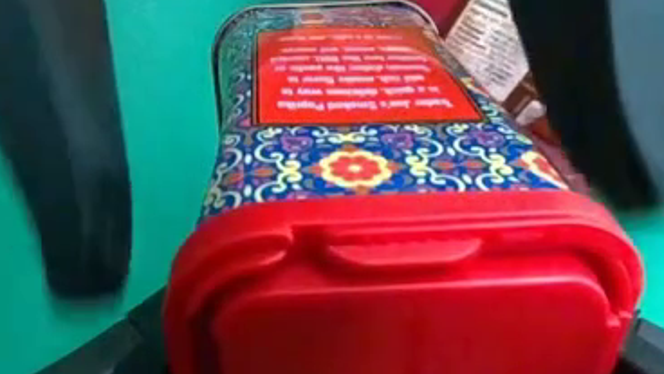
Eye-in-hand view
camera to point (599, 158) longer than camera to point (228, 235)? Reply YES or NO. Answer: YES
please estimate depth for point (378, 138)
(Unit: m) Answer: 0.069 metres
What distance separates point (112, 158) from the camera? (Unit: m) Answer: 0.065 metres
